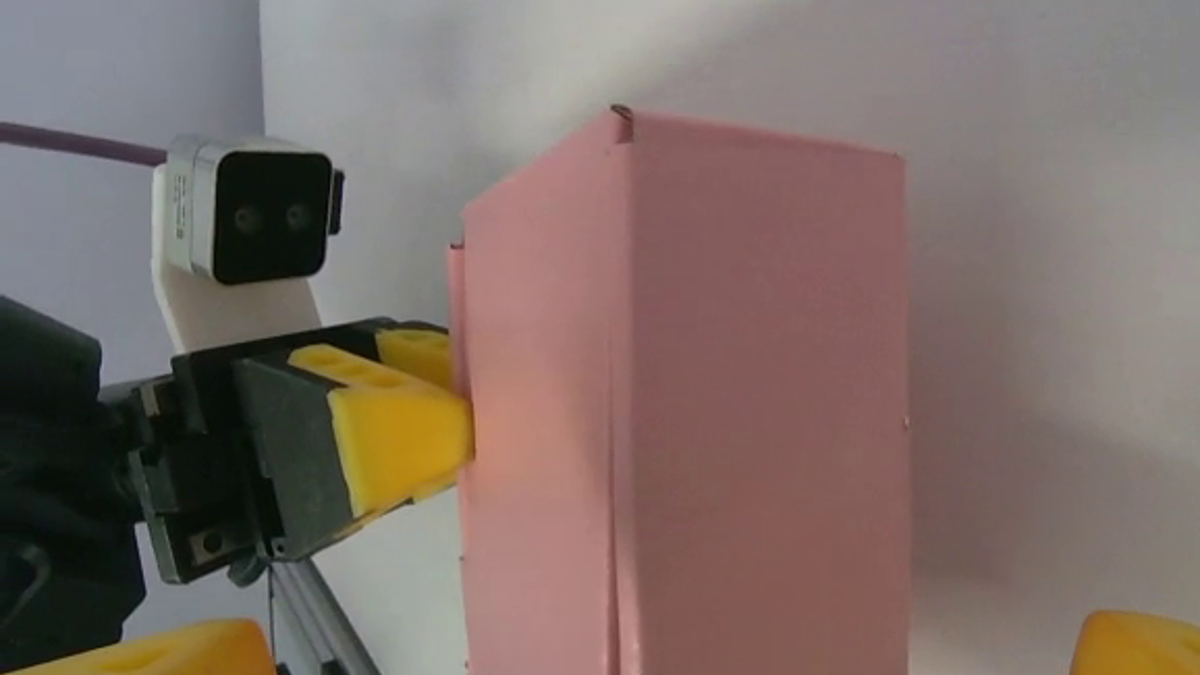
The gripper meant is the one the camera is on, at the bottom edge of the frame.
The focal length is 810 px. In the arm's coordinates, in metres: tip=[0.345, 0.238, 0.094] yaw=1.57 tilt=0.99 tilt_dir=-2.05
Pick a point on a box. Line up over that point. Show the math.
Box: pixel (748, 474)
Going straight down, the gripper lands at: (677, 655)
Gap right in the image ≈ 0.003 m
Gap up in the image ≈ 0.021 m
Image right, in the arm's axes = (cos(yaw), sin(yaw)) = (cos(1.57), sin(1.57)) = (0.001, 1.000)
Image up, in the arm's axes = (-sin(yaw), cos(yaw)) = (-1.000, 0.001)
Move = gap right × image right + gap up × image up = 0.003 × (0.001, 1.000) + 0.021 × (-1.000, 0.001) = (-0.021, 0.003) m
New position = tip + move = (0.345, 0.238) + (-0.021, 0.003) = (0.324, 0.241) m
Length of the move = √((-0.021)² + 0.003²) = 0.021 m
Lined up to begin with (within 0.02 m)? 0.021 ≥ 0.02, so no
